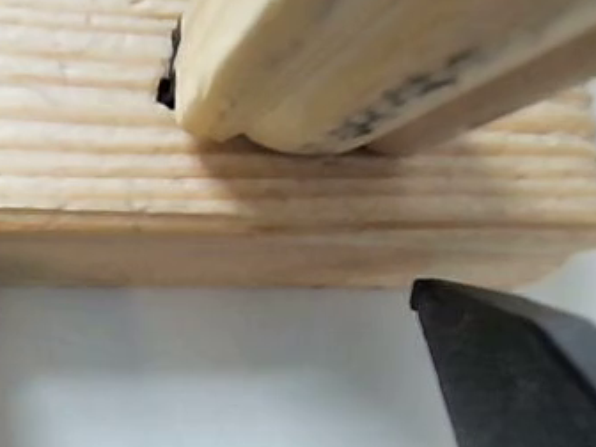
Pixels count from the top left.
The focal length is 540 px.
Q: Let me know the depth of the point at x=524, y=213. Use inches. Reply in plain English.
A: The range from the camera to the point at x=524, y=213 is 4.0 inches.
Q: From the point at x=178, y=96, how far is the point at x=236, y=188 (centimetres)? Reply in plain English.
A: A string stretched from the point at x=178, y=96 to the point at x=236, y=188 would measure 1.7 centimetres.
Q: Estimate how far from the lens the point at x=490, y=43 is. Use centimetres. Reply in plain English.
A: Along the camera's viewing axis, the point at x=490, y=43 is 5.8 centimetres out.
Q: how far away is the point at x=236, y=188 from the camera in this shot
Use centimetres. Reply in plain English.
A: The point at x=236, y=188 has a depth from the camera of 8.6 centimetres.
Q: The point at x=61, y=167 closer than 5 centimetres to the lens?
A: no
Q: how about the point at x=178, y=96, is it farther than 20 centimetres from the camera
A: no
